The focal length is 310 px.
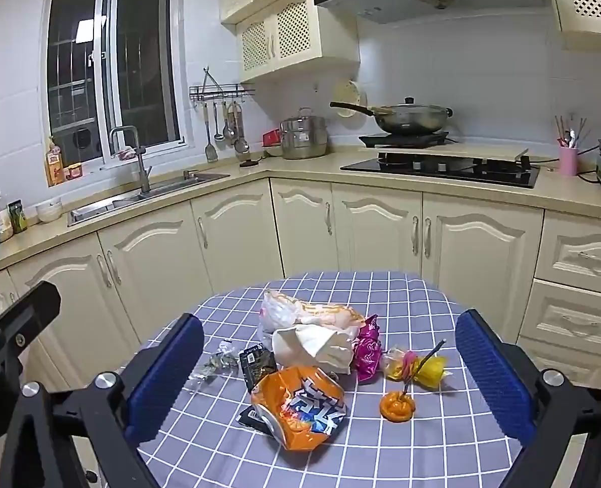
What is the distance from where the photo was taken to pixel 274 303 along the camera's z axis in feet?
1.249

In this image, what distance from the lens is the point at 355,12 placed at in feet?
3.902

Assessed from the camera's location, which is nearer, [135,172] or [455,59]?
[455,59]

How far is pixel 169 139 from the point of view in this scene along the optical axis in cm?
175.8

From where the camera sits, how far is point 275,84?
2033mm

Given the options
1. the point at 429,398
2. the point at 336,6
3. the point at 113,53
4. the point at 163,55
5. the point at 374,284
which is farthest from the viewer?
the point at 163,55

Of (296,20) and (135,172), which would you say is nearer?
(296,20)

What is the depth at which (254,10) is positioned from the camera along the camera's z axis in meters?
1.495

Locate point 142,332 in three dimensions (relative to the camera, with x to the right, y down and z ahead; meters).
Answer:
(-0.715, 0.402, 1.222)

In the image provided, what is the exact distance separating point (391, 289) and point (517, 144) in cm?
108.6

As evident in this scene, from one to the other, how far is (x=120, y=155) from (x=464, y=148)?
63.48 inches

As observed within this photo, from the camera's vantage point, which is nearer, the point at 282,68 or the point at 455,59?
the point at 455,59

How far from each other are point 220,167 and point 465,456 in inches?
76.35

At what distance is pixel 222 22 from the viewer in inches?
64.78

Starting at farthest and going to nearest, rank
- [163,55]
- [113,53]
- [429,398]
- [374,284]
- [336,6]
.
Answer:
[163,55] → [113,53] → [336,6] → [374,284] → [429,398]

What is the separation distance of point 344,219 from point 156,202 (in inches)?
30.62

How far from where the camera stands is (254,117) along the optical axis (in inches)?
79.60

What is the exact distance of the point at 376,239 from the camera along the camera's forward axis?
116.1cm

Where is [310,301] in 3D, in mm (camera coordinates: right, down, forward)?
(16, 101, 537)

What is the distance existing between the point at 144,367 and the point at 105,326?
132.6 centimetres

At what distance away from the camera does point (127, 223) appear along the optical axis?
43.28 inches

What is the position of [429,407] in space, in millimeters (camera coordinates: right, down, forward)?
(139, 187, 291)

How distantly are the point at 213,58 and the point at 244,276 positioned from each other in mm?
1401
